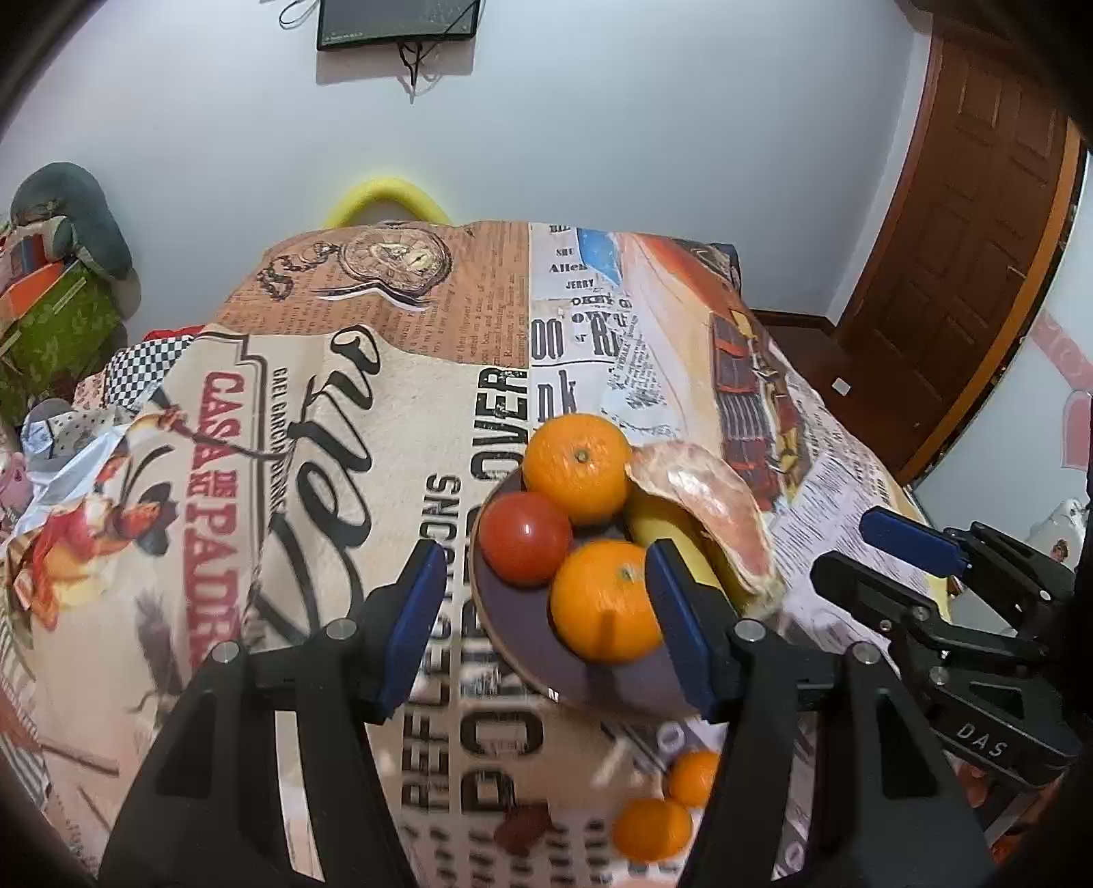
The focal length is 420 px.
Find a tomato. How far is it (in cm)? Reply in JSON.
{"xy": [525, 535], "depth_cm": 20.4}
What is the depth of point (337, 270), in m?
0.36
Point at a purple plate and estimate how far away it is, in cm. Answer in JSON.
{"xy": [643, 688], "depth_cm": 18.3}
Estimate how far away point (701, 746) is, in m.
0.17
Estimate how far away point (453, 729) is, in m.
0.17
